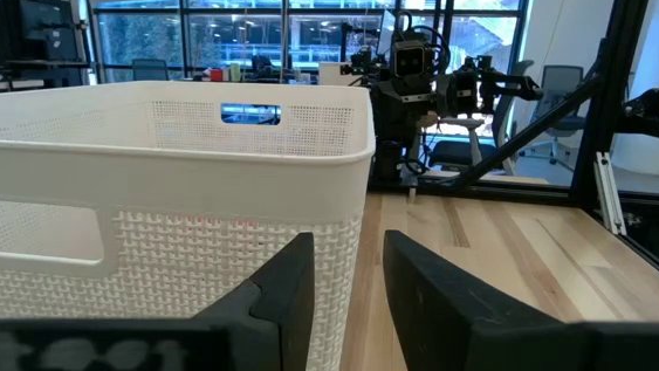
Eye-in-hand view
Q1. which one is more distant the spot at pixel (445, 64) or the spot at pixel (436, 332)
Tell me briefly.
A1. That's the spot at pixel (445, 64).

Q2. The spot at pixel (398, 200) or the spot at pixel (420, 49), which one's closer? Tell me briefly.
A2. That would be the spot at pixel (420, 49).

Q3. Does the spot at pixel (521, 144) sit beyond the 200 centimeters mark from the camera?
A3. no

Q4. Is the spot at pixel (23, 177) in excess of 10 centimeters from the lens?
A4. yes

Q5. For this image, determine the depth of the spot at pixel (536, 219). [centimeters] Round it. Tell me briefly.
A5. About 66 centimeters from the camera.

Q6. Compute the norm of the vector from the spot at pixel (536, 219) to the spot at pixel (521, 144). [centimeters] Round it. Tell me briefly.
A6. They're about 15 centimeters apart.

